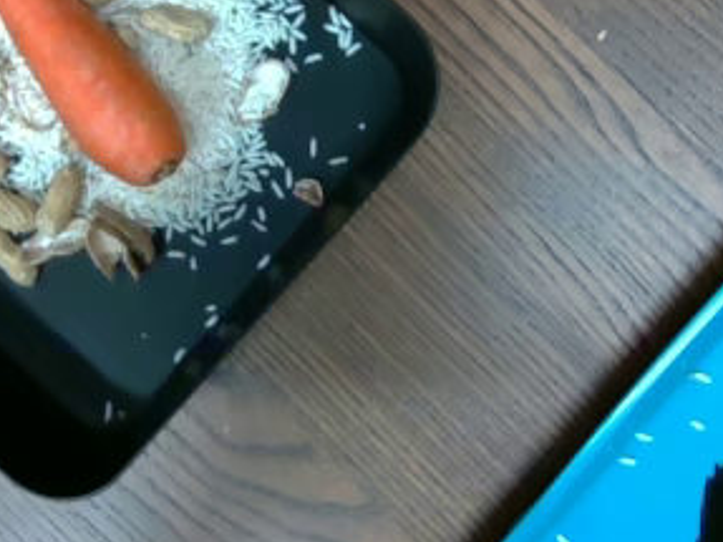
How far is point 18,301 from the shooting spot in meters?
0.280

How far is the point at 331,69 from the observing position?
0.262m

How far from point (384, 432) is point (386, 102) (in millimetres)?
112

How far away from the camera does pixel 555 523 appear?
0.929ft

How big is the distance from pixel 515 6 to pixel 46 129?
6.27 inches

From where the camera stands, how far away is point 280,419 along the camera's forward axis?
11.31 inches

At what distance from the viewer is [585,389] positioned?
280 mm

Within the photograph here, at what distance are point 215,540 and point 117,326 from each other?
3.32 inches

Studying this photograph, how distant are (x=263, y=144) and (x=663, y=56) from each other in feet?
0.430

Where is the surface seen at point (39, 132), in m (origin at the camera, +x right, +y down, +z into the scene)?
(-0.108, -0.046, 0.265)

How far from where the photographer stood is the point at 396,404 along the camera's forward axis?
284 millimetres

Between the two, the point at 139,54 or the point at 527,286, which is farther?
the point at 527,286

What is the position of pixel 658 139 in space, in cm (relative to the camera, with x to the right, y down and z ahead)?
(9.5, -4.2, 26.5)

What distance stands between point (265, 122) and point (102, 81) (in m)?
0.056

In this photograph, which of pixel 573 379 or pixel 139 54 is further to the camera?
pixel 573 379

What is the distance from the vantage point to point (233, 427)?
0.289m

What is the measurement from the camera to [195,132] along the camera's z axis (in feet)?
0.861

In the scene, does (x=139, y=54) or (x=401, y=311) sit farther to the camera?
(x=401, y=311)

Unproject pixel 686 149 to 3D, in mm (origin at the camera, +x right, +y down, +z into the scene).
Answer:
(104, -39, 265)

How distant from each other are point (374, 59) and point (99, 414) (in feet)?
0.509

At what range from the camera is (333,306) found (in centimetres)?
27.9
